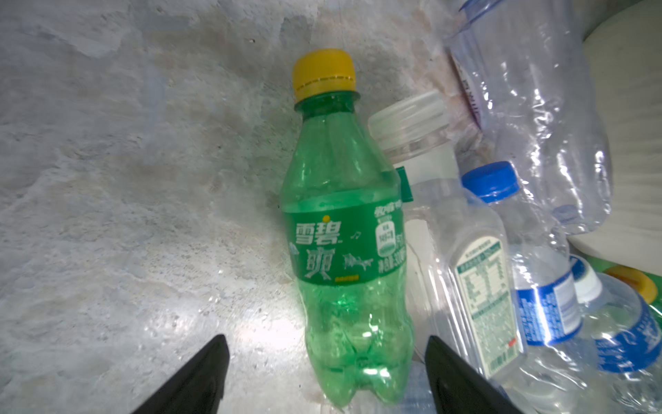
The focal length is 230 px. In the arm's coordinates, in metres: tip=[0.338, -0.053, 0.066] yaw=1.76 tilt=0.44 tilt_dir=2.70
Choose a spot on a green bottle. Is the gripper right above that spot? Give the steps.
Green bottle: pixel (341, 203)
Going straight down, the gripper lands at: (314, 323)
Gap right in the picture: about 0.008 m
Gap up in the picture: about 0.054 m
Picture right, in the arm's axes = (cos(yaw), sin(yaw)) = (cos(1.76), sin(1.76)) = (-0.188, 0.982)
Picture up, in the arm's axes = (-sin(yaw), cos(yaw)) = (-0.982, -0.188)
Move = gap right * picture right + gap up * picture up = 0.008 * (-0.188, 0.982) + 0.054 * (-0.982, -0.188) = (-0.055, -0.002) m
Goal = tip + move = (0.338, -0.053) + (-0.055, -0.002) = (0.283, -0.055) m
Length of the move = sqrt((-0.055)^2 + (-0.002)^2) = 0.055 m
Lined up (within 0.02 m)? 0.055 >= 0.02, so no
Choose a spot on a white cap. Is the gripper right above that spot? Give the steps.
White cap: pixel (587, 282)
Going straight down, the gripper lands at: (314, 323)
Gap right in the picture: about 0.205 m
Gap up in the picture: about -0.004 m
Picture right, in the arm's axes = (cos(yaw), sin(yaw)) = (cos(1.76), sin(1.76)) = (-0.188, 0.982)
Picture up, in the arm's axes = (-sin(yaw), cos(yaw)) = (-0.982, -0.188)
Move = gap right * picture right + gap up * picture up = 0.205 * (-0.188, 0.982) + (-0.004) * (-0.982, -0.188) = (-0.035, 0.202) m
Goal = tip + move = (0.338, -0.053) + (-0.035, 0.202) = (0.303, 0.149) m
Length of the move = sqrt((-0.035)^2 + 0.202^2) = 0.205 m
Lined up (within 0.02 m)? 0.205 >= 0.02, so no
